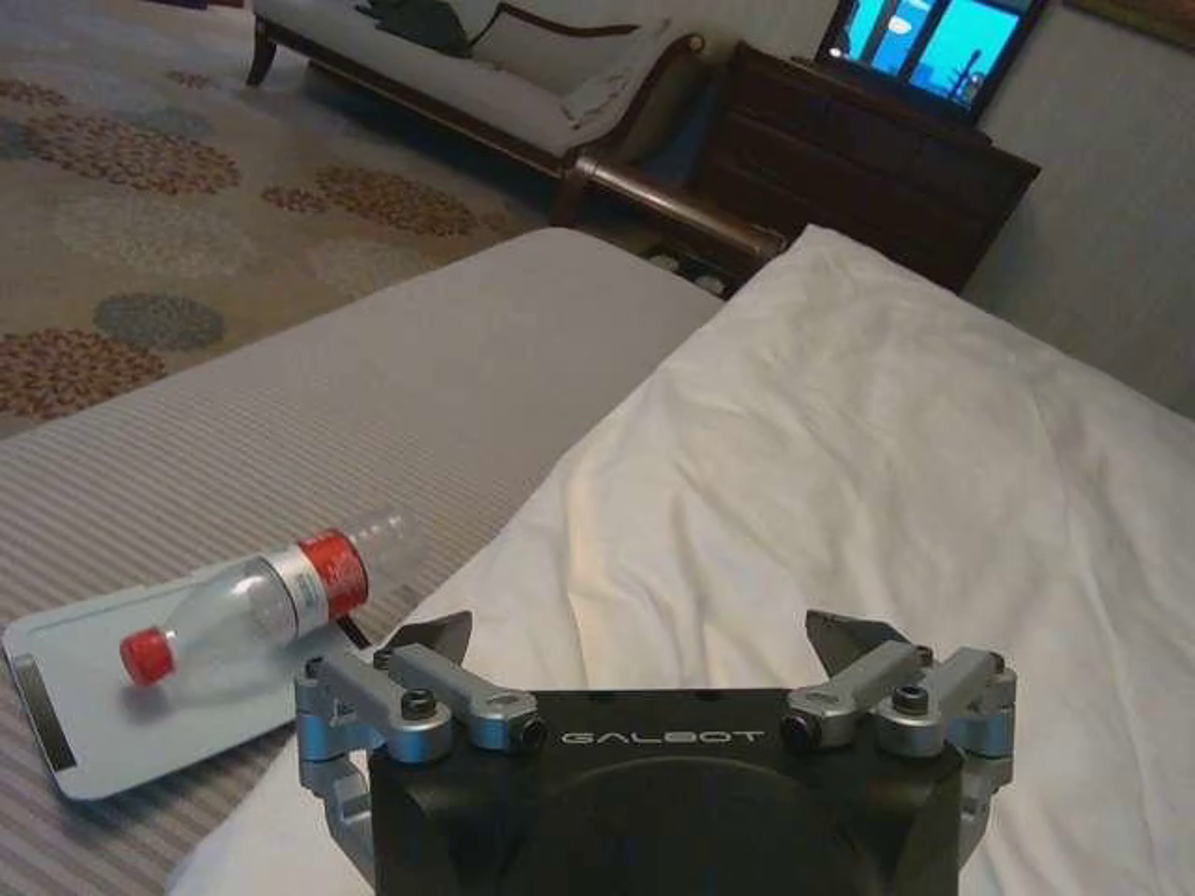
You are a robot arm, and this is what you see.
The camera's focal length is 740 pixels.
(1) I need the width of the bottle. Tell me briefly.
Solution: My estimate is 0.061 metres.
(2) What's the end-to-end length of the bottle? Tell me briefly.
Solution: Maybe 0.208 metres.
